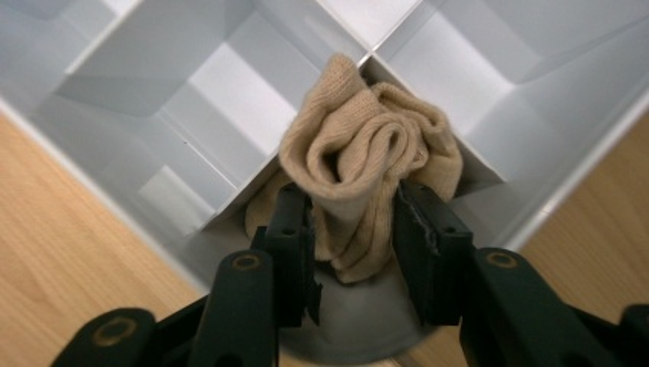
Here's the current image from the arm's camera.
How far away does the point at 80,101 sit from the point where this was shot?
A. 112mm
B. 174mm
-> A. 112mm
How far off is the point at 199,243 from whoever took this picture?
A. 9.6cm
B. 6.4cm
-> A. 9.6cm
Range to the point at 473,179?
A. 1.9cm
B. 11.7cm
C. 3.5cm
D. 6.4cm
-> B. 11.7cm
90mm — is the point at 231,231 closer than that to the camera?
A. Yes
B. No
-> B. No
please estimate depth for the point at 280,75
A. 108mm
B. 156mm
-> B. 156mm
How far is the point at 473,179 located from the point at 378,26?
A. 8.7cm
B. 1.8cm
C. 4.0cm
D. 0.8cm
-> A. 8.7cm
